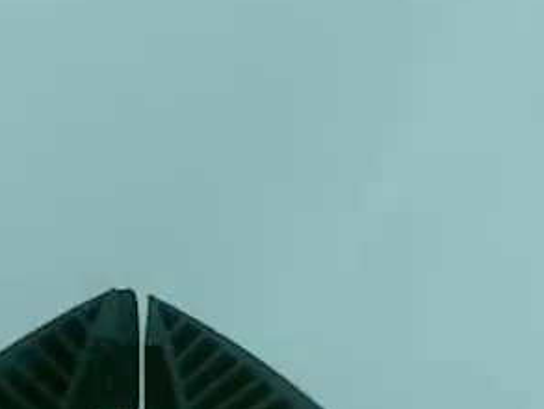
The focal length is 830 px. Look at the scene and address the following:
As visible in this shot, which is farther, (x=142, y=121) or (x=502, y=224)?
(x=502, y=224)

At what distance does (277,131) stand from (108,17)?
12.9 cm

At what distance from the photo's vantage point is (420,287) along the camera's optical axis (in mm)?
575

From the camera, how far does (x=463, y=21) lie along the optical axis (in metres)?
0.553

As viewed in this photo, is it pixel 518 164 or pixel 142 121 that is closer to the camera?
pixel 142 121

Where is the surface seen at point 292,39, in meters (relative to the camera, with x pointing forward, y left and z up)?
(0.532, -0.013, 0.105)

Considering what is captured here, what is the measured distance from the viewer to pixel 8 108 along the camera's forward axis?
49.8 centimetres

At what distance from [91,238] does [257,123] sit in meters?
0.129

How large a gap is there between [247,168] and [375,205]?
0.090 metres

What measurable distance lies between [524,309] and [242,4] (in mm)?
281

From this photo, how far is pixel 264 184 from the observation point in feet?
1.778

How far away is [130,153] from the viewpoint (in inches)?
20.49

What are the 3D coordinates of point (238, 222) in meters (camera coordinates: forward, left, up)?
(0.543, 0.022, -0.011)

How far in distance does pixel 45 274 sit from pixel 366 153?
0.728ft

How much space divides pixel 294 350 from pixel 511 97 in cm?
22.0

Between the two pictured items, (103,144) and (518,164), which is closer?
(103,144)

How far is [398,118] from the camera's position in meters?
0.555

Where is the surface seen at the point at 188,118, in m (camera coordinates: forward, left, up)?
(0.525, 0.053, 0.055)

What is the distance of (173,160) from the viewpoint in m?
0.528

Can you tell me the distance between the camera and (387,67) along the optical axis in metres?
0.548

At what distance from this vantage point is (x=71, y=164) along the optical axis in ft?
1.686
